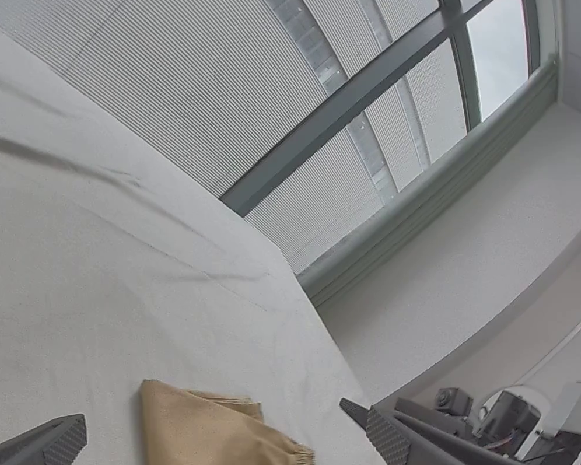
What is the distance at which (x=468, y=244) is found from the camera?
1.943 m

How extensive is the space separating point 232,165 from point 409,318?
1.443 meters

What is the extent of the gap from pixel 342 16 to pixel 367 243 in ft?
4.095

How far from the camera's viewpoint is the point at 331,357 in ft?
3.334

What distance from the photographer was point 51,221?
312 millimetres

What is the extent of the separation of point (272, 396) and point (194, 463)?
0.294 m

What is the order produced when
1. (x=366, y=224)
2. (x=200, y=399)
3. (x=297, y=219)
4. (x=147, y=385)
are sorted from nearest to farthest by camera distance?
(x=147, y=385) → (x=200, y=399) → (x=297, y=219) → (x=366, y=224)

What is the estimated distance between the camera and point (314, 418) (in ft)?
1.853

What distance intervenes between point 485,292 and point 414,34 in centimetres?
151.6

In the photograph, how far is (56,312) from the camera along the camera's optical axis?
239 millimetres

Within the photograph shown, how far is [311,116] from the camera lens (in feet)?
4.811

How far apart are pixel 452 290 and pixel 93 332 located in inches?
80.75

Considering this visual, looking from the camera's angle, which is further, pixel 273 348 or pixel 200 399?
pixel 273 348

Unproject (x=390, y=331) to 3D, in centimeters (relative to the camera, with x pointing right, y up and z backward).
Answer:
(67.1, -62.7, -191.5)

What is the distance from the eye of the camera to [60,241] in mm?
307

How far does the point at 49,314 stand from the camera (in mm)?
230

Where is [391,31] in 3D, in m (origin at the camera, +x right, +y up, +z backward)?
(0.545, 1.002, -1.392)

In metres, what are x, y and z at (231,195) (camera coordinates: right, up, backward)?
(-0.288, 0.185, -1.481)

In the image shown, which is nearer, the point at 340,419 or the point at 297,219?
the point at 340,419

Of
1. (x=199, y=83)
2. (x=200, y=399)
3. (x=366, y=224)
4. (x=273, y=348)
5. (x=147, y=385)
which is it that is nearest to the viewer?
(x=147, y=385)

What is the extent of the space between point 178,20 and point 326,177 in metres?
1.000

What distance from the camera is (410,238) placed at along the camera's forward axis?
2106 mm

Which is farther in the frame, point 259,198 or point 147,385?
point 259,198
